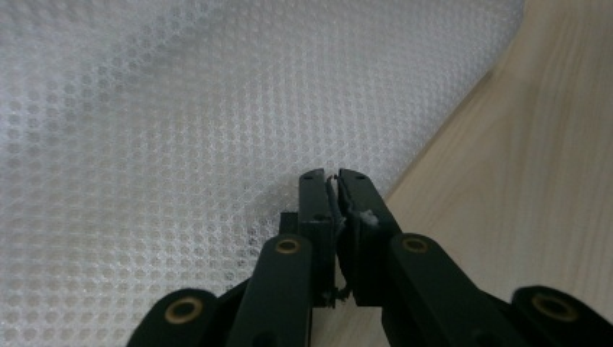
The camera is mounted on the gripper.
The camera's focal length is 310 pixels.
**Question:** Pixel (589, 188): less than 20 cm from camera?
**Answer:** yes

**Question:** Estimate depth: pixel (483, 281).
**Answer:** approx. 11.6 cm

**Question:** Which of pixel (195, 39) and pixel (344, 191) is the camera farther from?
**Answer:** pixel (195, 39)

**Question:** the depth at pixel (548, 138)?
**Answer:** approx. 15.1 cm

